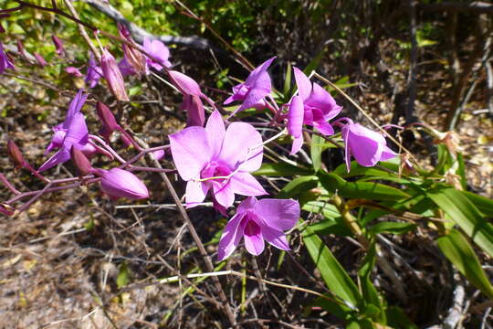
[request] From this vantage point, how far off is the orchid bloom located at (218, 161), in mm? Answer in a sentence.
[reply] The depth of the orchid bloom located at (218, 161) is 192 millimeters.
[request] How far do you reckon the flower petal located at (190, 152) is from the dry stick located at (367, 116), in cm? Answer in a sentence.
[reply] distance from the flower petal located at (190, 152) to the dry stick located at (367, 116) is roughly 12.7 centimeters
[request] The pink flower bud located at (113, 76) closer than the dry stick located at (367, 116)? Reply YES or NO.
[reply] YES.
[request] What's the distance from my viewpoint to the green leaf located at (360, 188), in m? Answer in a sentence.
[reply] The z-distance from the camera to the green leaf located at (360, 188) is 0.289 meters.
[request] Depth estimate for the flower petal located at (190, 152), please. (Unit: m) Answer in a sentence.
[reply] The estimated depth of the flower petal located at (190, 152) from the camera is 0.178 meters.
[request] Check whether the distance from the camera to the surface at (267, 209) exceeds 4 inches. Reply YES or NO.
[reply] YES.
